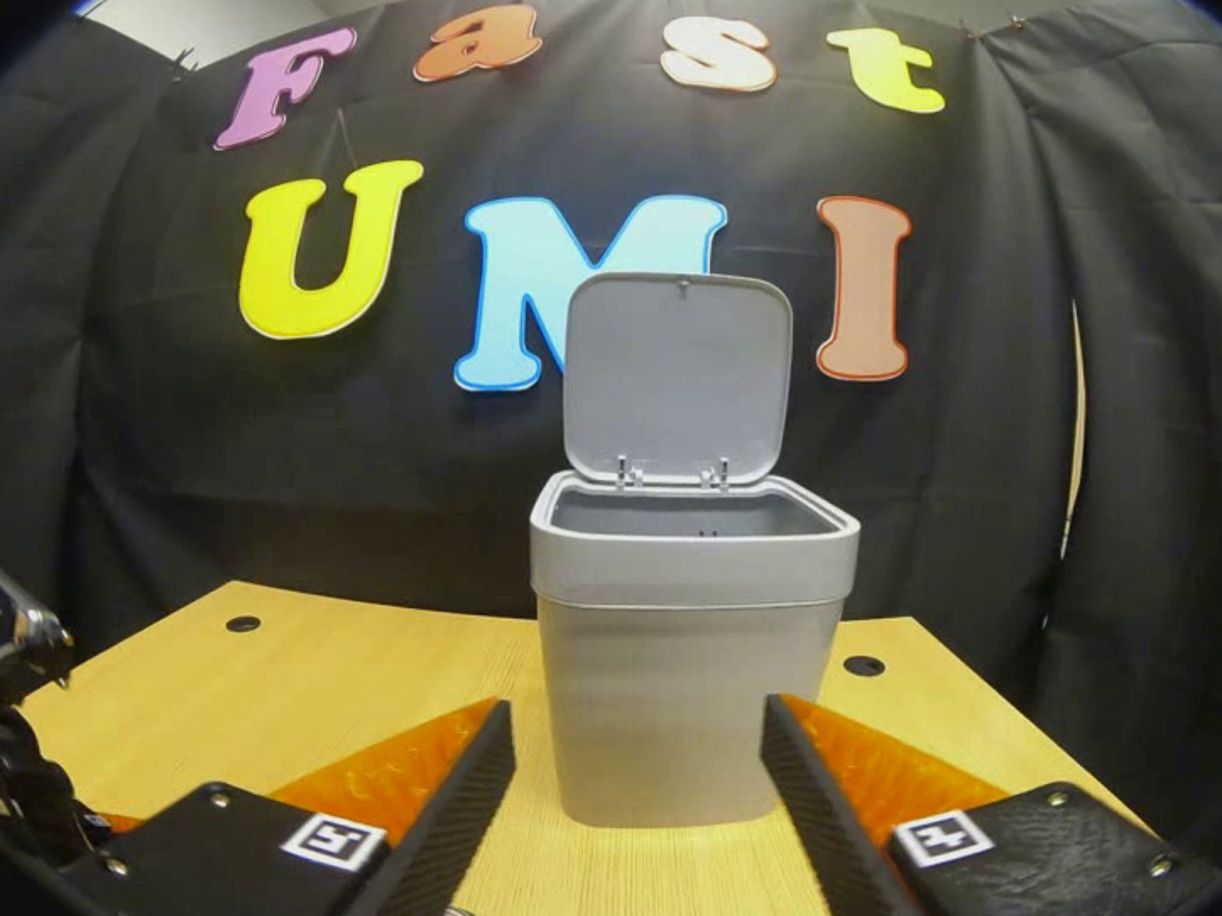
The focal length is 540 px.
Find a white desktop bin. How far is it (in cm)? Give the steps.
Position in the image: (695, 556)
Endpoints: (531, 550), (856, 550)
Apparent size = 856 - 531 = 325 px
Physical size ~ 18.5 cm
Depth = focal length * physical size / apparent size = 540 * 18.5 / 325 = 30.7 cm
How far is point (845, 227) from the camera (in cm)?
62.0
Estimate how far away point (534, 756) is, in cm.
42.1
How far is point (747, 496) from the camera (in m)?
0.458
